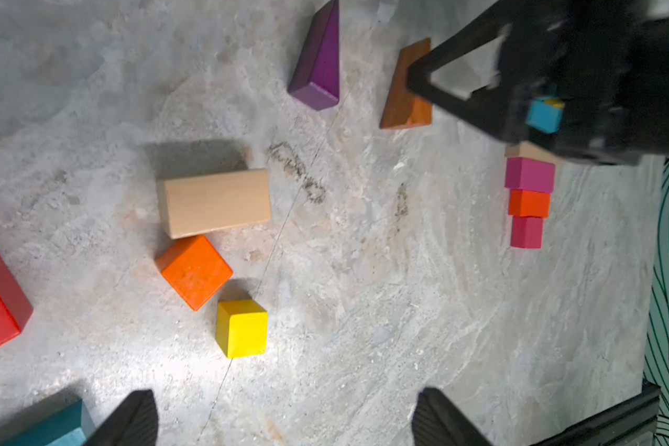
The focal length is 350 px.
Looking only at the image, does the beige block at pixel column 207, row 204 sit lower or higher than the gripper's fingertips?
Higher

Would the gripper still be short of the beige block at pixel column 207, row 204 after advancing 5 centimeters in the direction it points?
Yes

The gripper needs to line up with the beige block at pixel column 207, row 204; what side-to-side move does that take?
0.040 meters left

